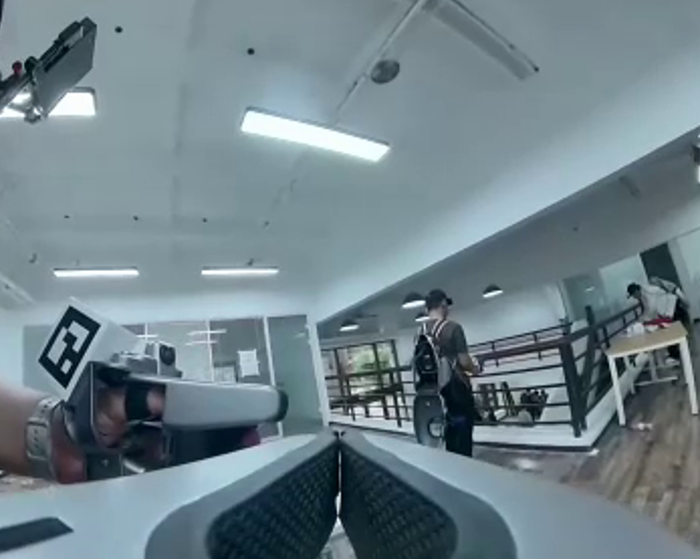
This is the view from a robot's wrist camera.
Depth to the point at [553, 140], please. I need it in metres. Return JSON.
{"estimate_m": 2.31}
The point at [541, 126] is it farther from camera than the point at [93, 196]? Return JSON.
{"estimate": false}
Next, the distance between the point at [553, 140] and the point at [93, 196]. I need it in metres. Return JSON.
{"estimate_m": 5.15}
How far back from the lens is the point at [333, 59], in metres? Return JSON.
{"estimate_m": 2.30}
Estimate the distance from the camera to the point at [63, 186]. I need it in metres. Return JSON.
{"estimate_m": 2.78}
Estimate how far from the lens the point at [206, 200] is. I need it in metres. Return JSON.
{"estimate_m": 3.82}
Could you estimate how far the point at [156, 237] is from the camera, in metres? Return JSON.
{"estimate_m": 4.48}
